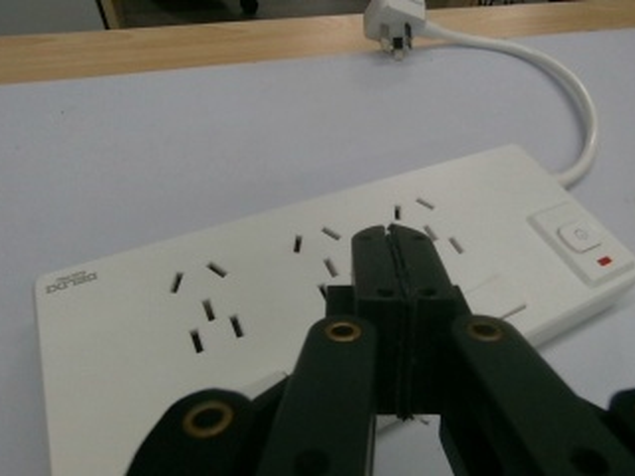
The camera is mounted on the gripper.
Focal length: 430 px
**Say which is more distant from the camera: the surface at <312, 369> or the surface at <151, 256>.
a) the surface at <312, 369>
b) the surface at <151, 256>**
b) the surface at <151, 256>

**Does the surface at <626, 235> appear closer to the camera than the surface at <310, 44> in this picture?
a) Yes
b) No**
a) Yes

**Quick one: depth of the surface at <376, 157>?
a) 23.3 cm
b) 89.8 cm
c) 45.8 cm**
a) 23.3 cm

**what depth is the surface at <374, 195> at
a) 18.1 cm
b) 26.5 cm**
a) 18.1 cm

